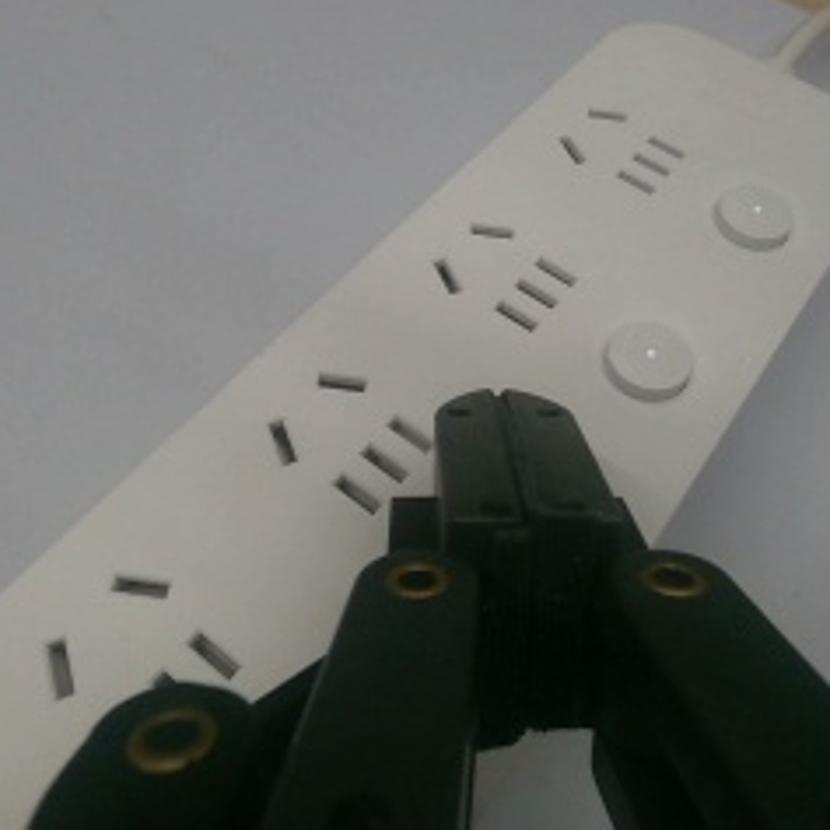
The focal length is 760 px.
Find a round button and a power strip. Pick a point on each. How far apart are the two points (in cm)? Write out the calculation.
Round button: pixel (646, 351), depth ~ 12.6 cm
Power strip: pixel (597, 278), depth ~ 13.6 cm
Gap in the image plane ~ 1.5 cm
Depth gap = 13.6 - 12.6 = 1.0 cm
Straight-line distance = sqrt(gap in the image plane**2 + depth gap**2) = sqrt(1.5**2 + 1.0**2) = 1.8 cm
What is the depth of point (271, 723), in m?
0.064
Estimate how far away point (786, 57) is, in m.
0.194
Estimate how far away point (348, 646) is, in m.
0.063
